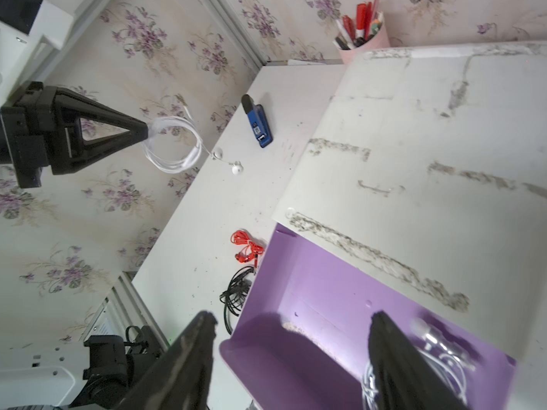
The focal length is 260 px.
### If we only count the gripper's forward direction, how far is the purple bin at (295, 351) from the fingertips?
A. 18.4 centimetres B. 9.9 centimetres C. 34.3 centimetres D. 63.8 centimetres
B.

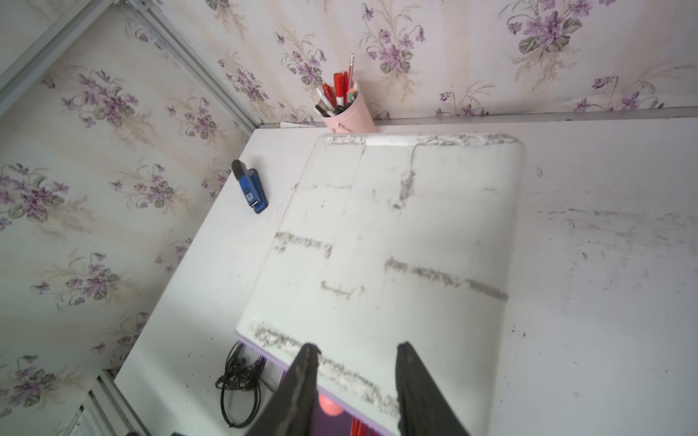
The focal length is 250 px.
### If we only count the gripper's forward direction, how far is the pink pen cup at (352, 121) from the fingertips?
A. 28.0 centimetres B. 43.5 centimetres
B.

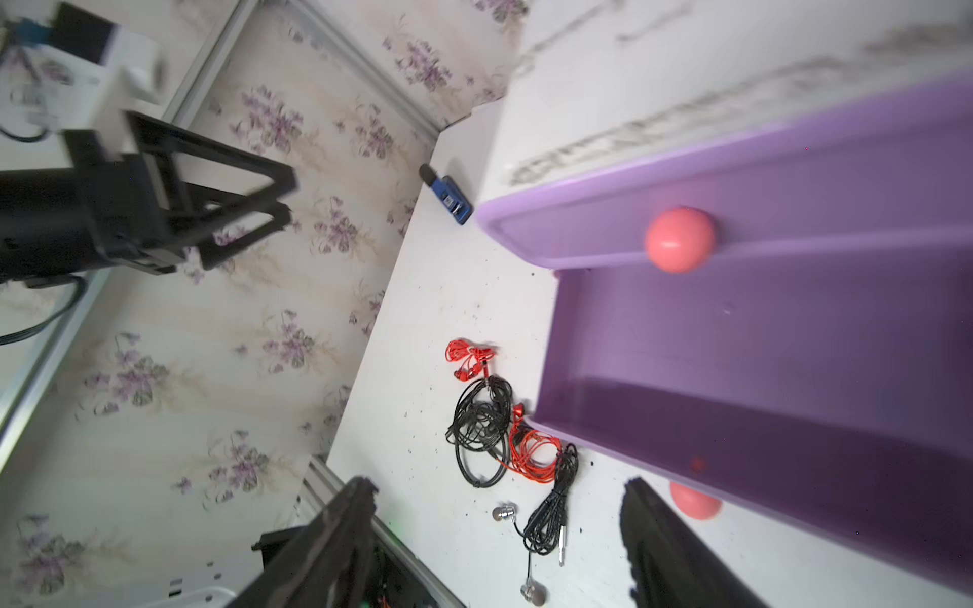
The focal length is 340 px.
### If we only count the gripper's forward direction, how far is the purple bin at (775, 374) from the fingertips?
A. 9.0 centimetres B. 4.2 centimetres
A.

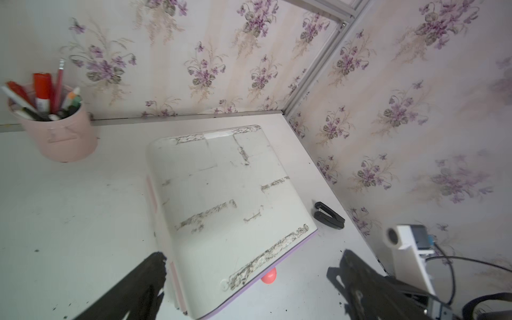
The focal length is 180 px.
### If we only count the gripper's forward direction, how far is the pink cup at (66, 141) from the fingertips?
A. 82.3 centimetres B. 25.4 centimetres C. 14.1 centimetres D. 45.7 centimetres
B.

